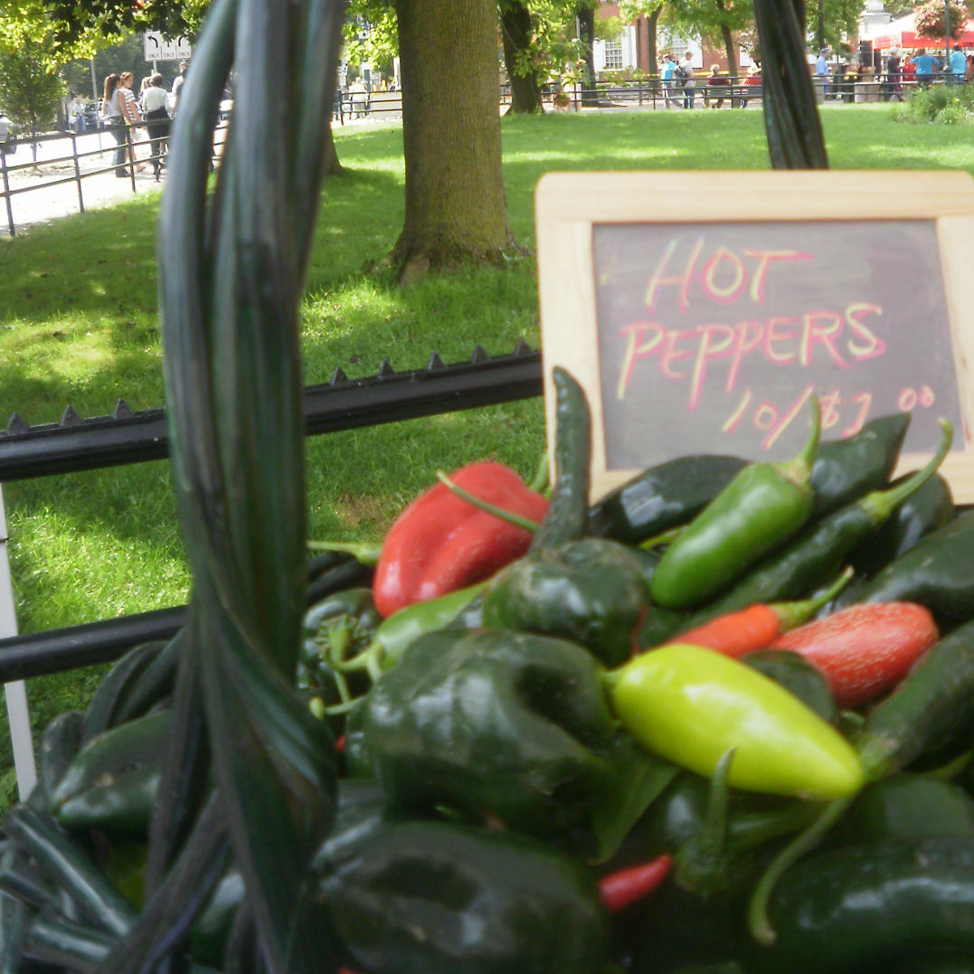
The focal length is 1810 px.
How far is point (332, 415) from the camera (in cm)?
95.9
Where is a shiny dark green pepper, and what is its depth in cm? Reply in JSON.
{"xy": [494, 727], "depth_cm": 65.2}
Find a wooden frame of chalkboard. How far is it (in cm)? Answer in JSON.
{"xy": [772, 314], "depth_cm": 99.1}
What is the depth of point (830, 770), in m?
0.652
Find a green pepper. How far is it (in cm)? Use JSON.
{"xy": [727, 719], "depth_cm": 66.8}
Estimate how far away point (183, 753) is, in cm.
63.6
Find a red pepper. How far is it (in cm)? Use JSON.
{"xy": [756, 623], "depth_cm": 76.1}
